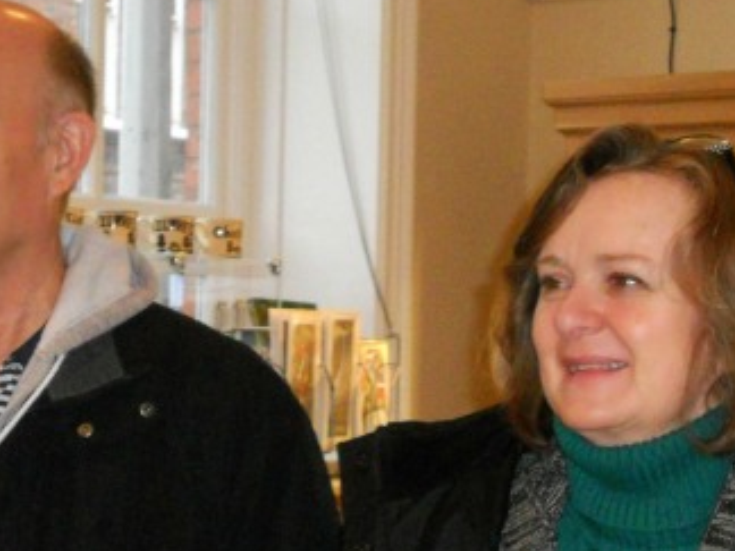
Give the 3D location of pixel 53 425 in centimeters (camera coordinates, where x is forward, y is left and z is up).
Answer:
(194, 32, -15)

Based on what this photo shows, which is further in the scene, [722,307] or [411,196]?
[411,196]

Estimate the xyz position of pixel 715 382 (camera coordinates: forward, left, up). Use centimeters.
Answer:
(177, -32, -10)

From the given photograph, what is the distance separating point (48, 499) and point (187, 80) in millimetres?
3282

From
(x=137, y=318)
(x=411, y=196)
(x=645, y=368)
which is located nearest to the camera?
(x=645, y=368)

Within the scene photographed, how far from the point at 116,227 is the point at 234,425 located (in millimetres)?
2361

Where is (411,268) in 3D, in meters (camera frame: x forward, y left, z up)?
(5.13, -0.12, 0.02)

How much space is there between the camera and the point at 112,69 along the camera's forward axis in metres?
4.90

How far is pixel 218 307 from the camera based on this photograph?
4407 mm

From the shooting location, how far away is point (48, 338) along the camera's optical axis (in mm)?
1983

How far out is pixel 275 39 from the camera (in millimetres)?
5244

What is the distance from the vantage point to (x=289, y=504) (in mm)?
1980

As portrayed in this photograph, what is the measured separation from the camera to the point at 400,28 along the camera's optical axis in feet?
16.8

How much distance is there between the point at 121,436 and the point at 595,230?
538 mm

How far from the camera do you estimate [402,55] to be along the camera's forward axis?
5124mm

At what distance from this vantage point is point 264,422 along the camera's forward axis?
6.56 feet

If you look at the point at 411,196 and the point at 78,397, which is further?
the point at 411,196

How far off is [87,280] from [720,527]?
74 centimetres

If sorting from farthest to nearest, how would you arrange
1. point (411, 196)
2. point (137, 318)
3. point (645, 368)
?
point (411, 196)
point (137, 318)
point (645, 368)

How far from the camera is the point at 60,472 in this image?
1.93 metres

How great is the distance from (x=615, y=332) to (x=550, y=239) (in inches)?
5.6

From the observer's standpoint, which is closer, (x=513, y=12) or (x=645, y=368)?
(x=645, y=368)

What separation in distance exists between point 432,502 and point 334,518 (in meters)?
0.19
